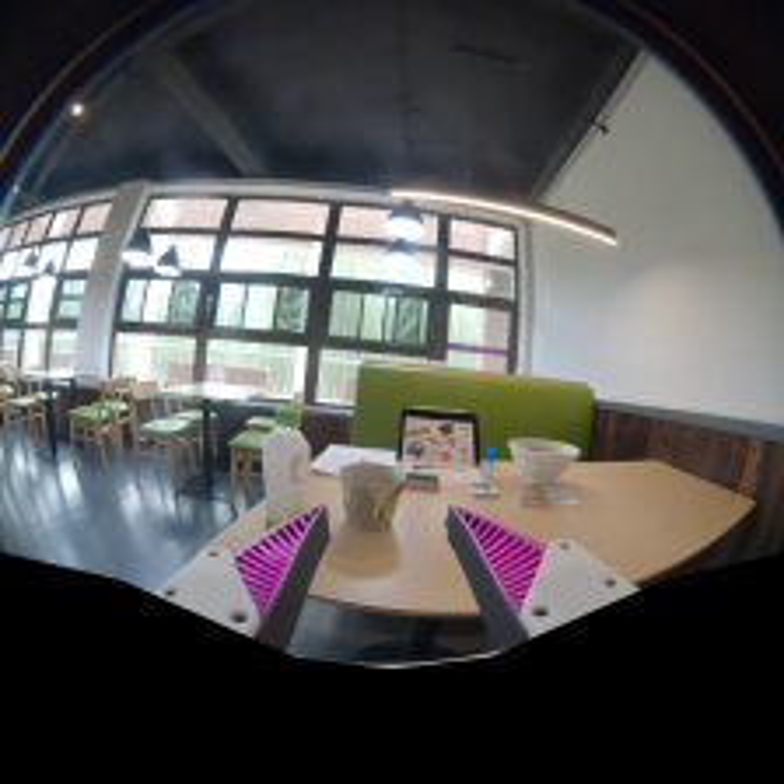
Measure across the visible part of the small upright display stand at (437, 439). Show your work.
Physical size: about 23.9 cm
Endpoints: (400, 439), (477, 439)
Size in the image = 477 - 400 = 77 px
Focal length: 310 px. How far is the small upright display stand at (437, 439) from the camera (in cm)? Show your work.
Distance = focal length * physical size / size in the image = 310 * 23.9 / 77 = 96.2 cm
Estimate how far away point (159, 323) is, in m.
2.765
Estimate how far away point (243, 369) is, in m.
3.231
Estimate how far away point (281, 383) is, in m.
3.353
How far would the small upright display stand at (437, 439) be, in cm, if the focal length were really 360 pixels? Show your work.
Distance = focal length * physical size / size in the image = 360 * 23.9 / 77 = 111.7 cm
